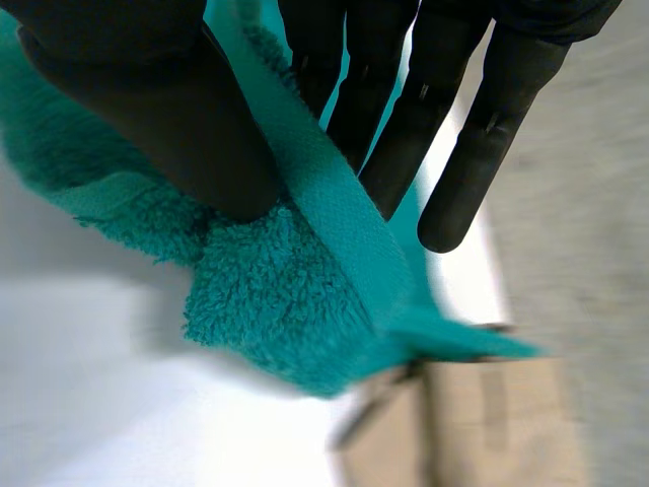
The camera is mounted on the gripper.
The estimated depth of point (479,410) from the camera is 25 centimetres.
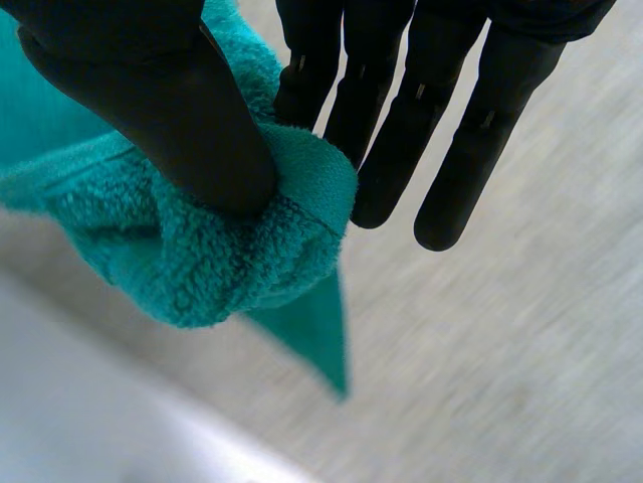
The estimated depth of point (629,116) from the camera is 55 centimetres.
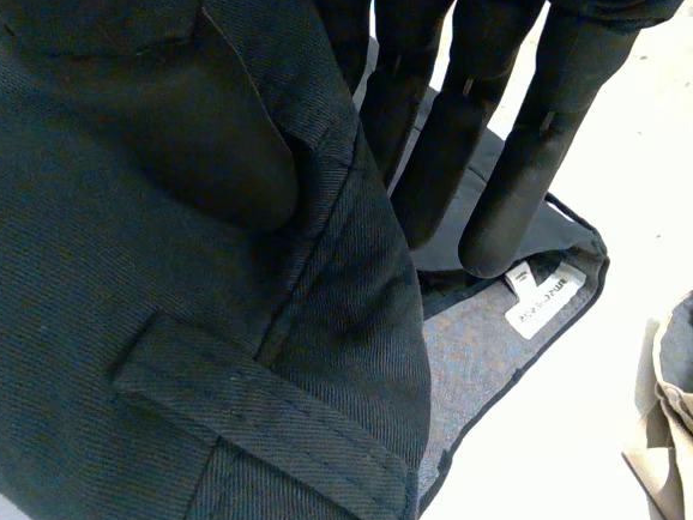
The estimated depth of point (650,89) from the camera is 51 centimetres.
